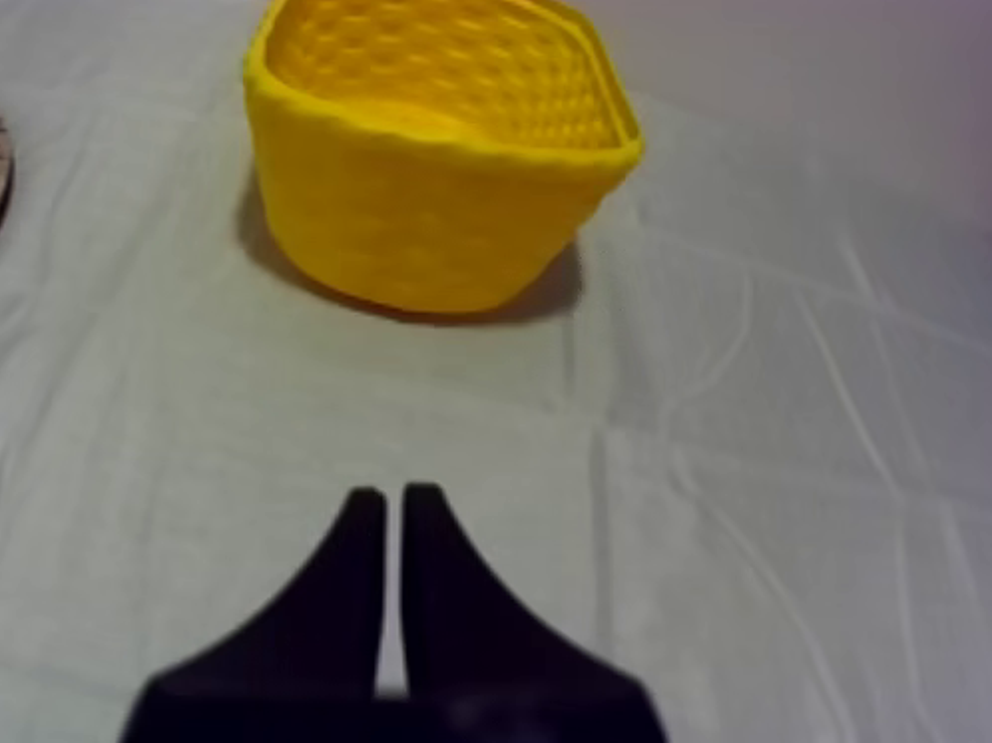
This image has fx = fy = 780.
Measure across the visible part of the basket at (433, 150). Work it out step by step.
True size ≈ 17.0 cm
Edge pixels: (253, 154), (642, 154)
Apparent size = 642 - 253 = 389 px
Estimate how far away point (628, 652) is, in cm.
28.3
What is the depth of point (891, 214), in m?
0.613
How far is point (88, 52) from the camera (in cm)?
47.5
